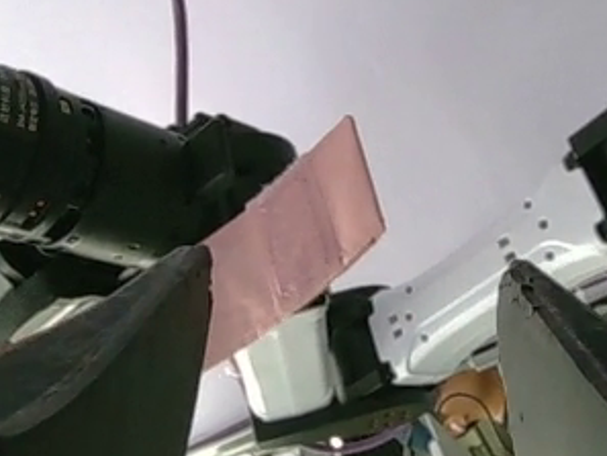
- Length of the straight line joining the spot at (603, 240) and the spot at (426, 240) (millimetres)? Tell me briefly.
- Looks like 387 millimeters.
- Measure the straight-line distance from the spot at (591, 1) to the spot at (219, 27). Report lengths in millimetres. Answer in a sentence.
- My estimate is 337 millimeters.
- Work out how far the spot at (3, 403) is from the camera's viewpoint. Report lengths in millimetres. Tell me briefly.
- 77 millimeters from the camera.
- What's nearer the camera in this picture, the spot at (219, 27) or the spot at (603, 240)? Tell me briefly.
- the spot at (603, 240)
